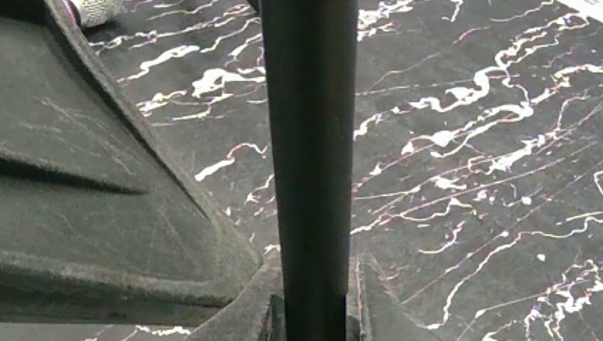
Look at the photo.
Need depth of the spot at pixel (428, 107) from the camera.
Maybe 48 centimeters.
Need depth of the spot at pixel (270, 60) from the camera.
Maybe 8 centimeters.
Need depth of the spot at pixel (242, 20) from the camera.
Maybe 57 centimeters.
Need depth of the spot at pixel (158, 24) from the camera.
Maybe 57 centimeters.
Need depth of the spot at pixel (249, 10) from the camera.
Maybe 59 centimeters.
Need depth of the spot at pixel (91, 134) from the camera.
Maybe 14 centimeters.
